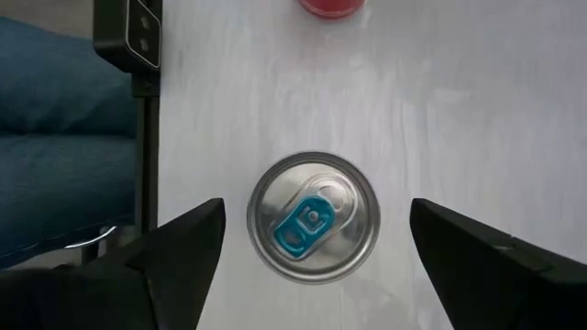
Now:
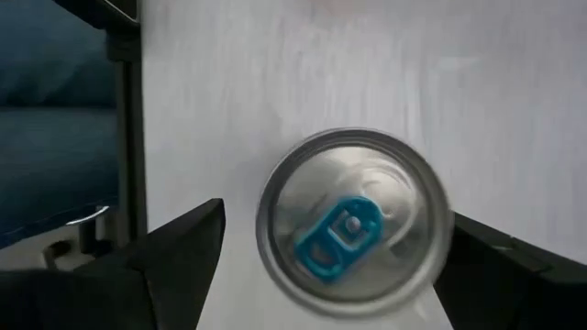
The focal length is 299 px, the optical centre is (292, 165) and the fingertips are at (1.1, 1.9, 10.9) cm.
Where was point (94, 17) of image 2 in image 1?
[123, 64]
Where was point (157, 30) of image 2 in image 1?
[173, 73]
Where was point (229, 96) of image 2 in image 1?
[231, 127]
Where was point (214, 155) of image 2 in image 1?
[217, 175]
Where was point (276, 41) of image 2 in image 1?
[271, 82]
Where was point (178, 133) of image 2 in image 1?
[188, 157]
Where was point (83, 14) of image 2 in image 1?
[114, 61]
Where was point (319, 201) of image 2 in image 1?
[290, 201]
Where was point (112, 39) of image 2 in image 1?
[136, 81]
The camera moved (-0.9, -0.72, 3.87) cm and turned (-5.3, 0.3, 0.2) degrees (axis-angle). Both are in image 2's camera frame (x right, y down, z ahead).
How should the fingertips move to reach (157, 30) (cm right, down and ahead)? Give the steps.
Match in image 1: (173, 73)
Lens distortion: small
Corrected for the turn = (173, 73) rotated by (5.3, -0.3, -0.2) degrees = (167, 42)
Disparity in y = 42 - 30 = 12 px
Pixels from centre = 42 - 165 = -123 px
Depth = (focal length * move down - pixels from centre * move ahead) / disparity = (299 * (-0.72) - (-123) * 3.87) / 12 = (-215.28 - (-476.01)) / 12 = 260.73 / 12 = 21.7 cm
Right of the camera ≈ -10.0 cm
Down from the camera ≈ -9.9 cm
From the fingertips = (right, down, depth) - fingertips = (-10.0, -9.9, 21.7) - (1.1, 1.9, 10.9) = (-11.1, -11.8, 10.8) cm
Would the fingertips close on that exact spot? no
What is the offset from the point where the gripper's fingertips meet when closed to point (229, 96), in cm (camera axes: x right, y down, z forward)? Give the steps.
Match in image 1: (231, 127)
Lens distortion: small
Corrected for the turn = (231, 127) rotated by (5.3, -0.3, -0.2) degrees = (228, 99)
Disparity in y = 99 - 96 = 3 px, too small to triangulate
Depth ≈ 21.6 cm
Right of the camera = (x - centre x) * depth / focal length = (229 - 292) * 21.6 / 299 = -4.6 cm
Down from the camera = (y - centre y) * depth / focal length = (96 - 165) * 21.6 / 299 = -5.0 cm
From the fingertips = (right, down, depth) - fingertips = (-4.6, -5.0, 21.6) - (1.1, 1.9, 10.9) = (-5.7, -6.9, 10.7) cm
Would the fingertips close on that exact spot? no
